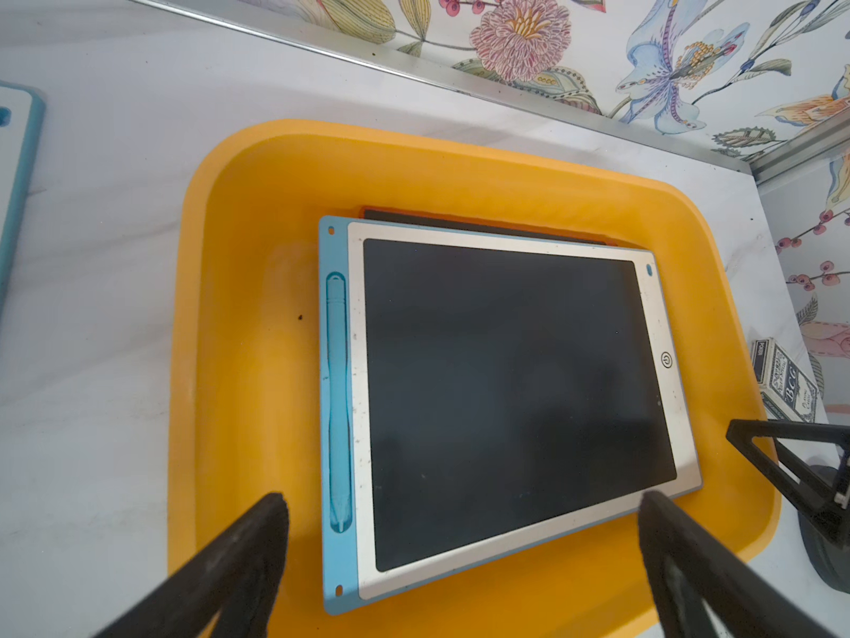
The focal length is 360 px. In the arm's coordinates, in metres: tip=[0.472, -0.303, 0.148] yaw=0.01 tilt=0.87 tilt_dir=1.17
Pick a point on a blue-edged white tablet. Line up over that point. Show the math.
Blue-edged white tablet: at (504, 408)
Going straight down, the gripper lands at: (378, 474)
Offset right in the image ≈ 0.078 m
Offset up in the image ≈ 0.033 m
Image right, in the arm's axes = (cos(yaw), sin(yaw)) = (cos(0.01), sin(0.01)) = (1.000, 0.010)
Image up, in the arm's axes = (-sin(yaw), cos(yaw)) = (-0.010, 1.000)
Move = offset right × image right + offset up × image up = 0.078 × (1.000, 0.010) + 0.033 × (-0.010, 1.000) = (0.078, 0.034) m
Goal = tip + move = (0.472, -0.303) + (0.078, 0.034) = (0.550, -0.269) m
Length of the move = √(0.078² + 0.034²) = 0.085 m
Lined up before moving (within 0.02 m)? 0.085 ≥ 0.02, so no
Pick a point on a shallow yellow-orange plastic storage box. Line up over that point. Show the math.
Shallow yellow-orange plastic storage box: at (291, 171)
Going straight down, the gripper lands at: (378, 474)
Offset right in the image ≈ -0.060 m
Offset up in the image ≈ 0.137 m
Image right, in the arm's axes = (cos(yaw), sin(yaw)) = (cos(0.01), sin(0.01)) = (1.000, 0.010)
Image up, in the arm's axes = (-sin(yaw), cos(yaw)) = (-0.010, 1.000)
Move = offset right × image right + offset up × image up = -0.060 × (1.000, 0.010) + 0.137 × (-0.010, 1.000) = (-0.061, 0.136) m
Goal = tip + move = (0.472, -0.303) + (-0.061, 0.136) = (0.411, -0.167) m
Length of the move = √((-0.061)² + 0.136²) = 0.149 m
Lined up before moving (within 0.02 m)? 0.149 ≥ 0.02, so no
